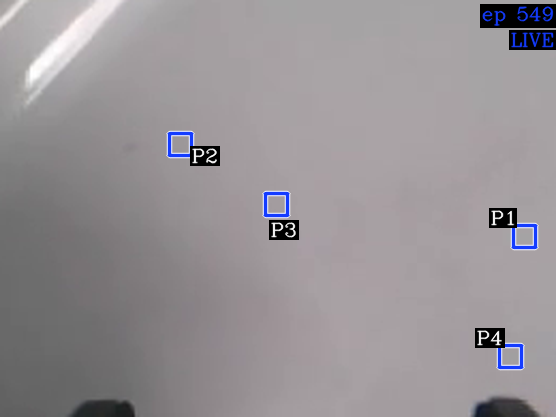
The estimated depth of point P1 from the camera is 0.161 meters.
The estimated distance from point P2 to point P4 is 0.059 meters.
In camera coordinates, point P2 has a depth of 0.160 meters.
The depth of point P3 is 0.160 meters.
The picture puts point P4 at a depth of 0.159 meters.
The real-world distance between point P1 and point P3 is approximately 0.038 meters.
